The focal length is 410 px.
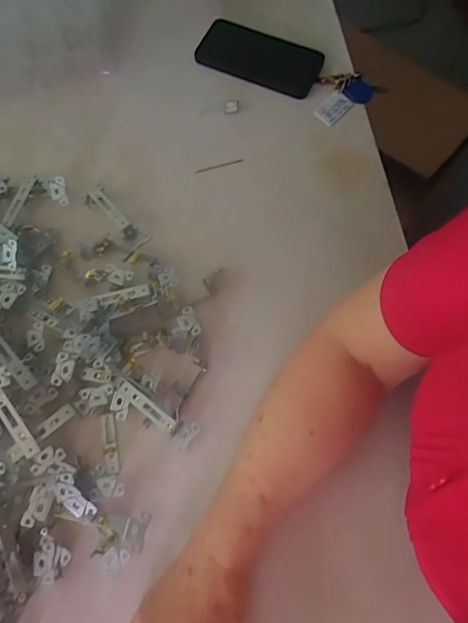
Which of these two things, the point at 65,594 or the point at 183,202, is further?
the point at 183,202

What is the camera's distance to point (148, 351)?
17.37 inches

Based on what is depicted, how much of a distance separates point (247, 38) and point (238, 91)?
77mm

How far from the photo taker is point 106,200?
47.7cm

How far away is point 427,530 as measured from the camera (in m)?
0.289

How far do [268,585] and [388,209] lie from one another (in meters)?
0.429

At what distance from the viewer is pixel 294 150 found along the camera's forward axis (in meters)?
0.514

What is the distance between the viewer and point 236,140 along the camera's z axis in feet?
1.685

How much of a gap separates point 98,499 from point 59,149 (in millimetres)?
432

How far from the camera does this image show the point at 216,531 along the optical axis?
346mm

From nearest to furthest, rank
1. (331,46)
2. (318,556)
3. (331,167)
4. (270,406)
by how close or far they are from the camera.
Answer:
(270,406), (318,556), (331,167), (331,46)

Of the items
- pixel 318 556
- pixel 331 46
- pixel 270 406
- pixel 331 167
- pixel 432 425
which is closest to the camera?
pixel 432 425

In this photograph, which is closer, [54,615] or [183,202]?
[54,615]

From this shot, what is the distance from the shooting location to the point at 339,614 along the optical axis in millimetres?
384

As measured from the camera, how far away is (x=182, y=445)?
404 millimetres

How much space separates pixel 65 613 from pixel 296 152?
54.9cm

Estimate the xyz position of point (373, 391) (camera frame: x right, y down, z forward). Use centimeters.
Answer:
(12.6, 7.2, 36.7)

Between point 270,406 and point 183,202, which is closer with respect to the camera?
point 270,406

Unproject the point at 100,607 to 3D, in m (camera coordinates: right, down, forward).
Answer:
(-0.124, 0.276, 0.378)

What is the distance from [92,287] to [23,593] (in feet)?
0.976

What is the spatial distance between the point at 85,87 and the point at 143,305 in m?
0.320

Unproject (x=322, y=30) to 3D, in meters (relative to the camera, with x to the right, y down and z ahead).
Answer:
(0.141, -0.449, 0.648)

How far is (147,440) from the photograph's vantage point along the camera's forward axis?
41.3 cm
